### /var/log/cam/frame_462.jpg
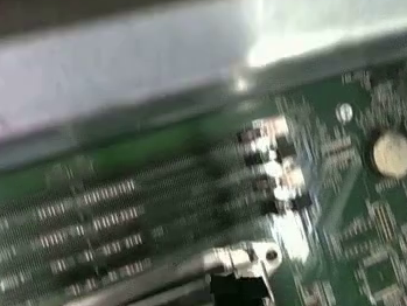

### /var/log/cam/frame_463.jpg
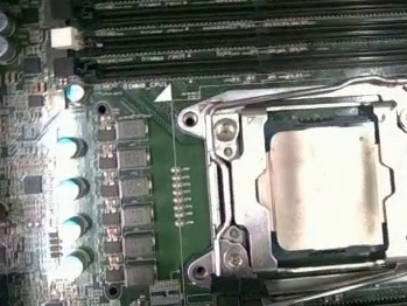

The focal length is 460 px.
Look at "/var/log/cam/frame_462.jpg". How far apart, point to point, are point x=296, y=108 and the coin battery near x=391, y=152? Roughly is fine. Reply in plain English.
That's roughly 0.05 m.

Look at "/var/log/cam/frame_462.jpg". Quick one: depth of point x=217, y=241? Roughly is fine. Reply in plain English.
0.19 m from the camera.

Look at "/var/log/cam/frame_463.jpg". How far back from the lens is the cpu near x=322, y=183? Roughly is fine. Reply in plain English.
About 0.17 m from the camera.

